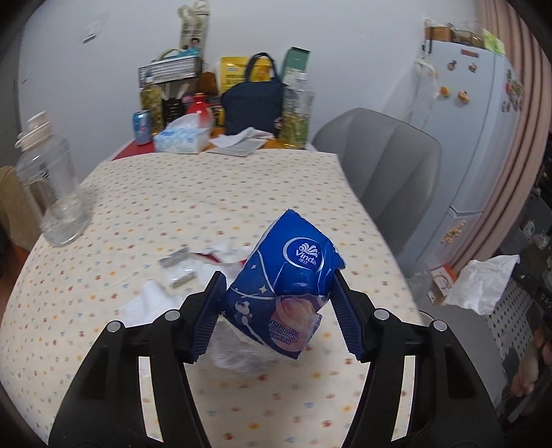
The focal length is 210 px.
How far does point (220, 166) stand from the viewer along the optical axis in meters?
0.47

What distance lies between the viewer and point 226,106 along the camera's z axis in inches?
23.36

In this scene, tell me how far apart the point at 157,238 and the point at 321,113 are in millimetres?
956

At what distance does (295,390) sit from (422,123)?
119.8cm

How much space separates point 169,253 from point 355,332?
0.854ft

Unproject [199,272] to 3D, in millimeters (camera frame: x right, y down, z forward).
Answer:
(-85, 58, 222)

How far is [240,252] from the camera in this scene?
278 millimetres

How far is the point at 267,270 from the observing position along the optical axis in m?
0.10

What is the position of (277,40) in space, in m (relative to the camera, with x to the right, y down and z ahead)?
(0.007, -0.795, 0.687)

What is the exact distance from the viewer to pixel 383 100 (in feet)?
3.00

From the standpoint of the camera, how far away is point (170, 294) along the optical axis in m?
0.21

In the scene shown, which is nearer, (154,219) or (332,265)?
(332,265)

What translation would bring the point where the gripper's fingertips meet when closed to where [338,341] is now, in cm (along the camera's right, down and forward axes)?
(6.8, 9.4, 6.3)

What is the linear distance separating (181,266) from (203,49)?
89.7 centimetres

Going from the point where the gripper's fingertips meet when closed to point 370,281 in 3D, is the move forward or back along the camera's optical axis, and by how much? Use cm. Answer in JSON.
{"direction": "forward", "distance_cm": 12.9}

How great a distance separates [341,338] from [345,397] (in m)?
0.07

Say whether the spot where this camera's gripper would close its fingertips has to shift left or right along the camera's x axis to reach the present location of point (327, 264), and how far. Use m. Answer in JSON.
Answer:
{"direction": "right", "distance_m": 0.027}

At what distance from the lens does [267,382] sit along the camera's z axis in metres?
0.16

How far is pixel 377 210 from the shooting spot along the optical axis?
2.130ft

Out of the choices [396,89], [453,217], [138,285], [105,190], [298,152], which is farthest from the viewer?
[396,89]

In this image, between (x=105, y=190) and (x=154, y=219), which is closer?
(x=154, y=219)

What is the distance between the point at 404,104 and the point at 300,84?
2.667 ft

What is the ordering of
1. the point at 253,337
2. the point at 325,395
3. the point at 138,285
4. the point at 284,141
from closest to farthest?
the point at 253,337, the point at 325,395, the point at 138,285, the point at 284,141

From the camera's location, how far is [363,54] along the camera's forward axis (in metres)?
0.74

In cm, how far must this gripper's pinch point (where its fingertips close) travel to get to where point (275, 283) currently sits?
3.4

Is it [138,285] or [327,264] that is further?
[138,285]

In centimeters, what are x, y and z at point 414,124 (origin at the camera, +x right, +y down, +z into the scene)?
(77.0, -53.6, 90.3)
